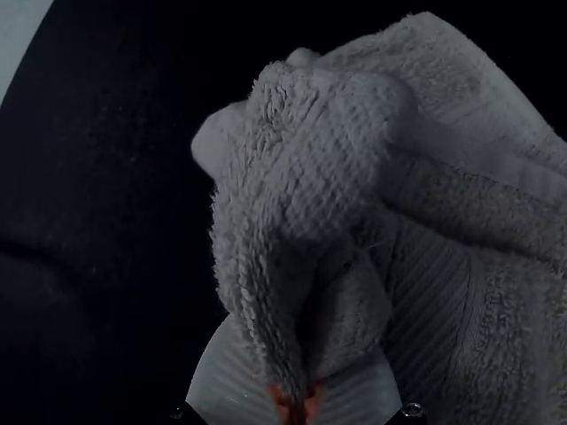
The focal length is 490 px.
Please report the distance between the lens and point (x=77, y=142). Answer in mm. Point (x=77, y=142) sits about 316 mm away.
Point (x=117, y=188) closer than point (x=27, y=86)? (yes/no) yes
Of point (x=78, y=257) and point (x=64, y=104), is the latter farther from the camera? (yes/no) yes
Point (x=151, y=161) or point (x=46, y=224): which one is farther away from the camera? Farther: point (x=46, y=224)
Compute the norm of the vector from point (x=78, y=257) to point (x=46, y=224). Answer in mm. Estimated: 58 mm.
